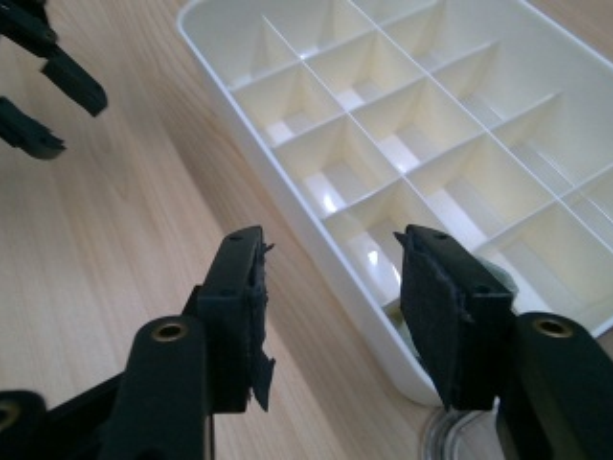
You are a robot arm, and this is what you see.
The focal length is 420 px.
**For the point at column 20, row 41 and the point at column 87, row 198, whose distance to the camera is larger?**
point at column 87, row 198

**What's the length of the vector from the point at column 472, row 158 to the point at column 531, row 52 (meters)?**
0.080

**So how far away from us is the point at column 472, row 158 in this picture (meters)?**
0.276

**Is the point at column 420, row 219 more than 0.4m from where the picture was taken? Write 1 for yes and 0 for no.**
0

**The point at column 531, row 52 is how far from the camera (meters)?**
0.275

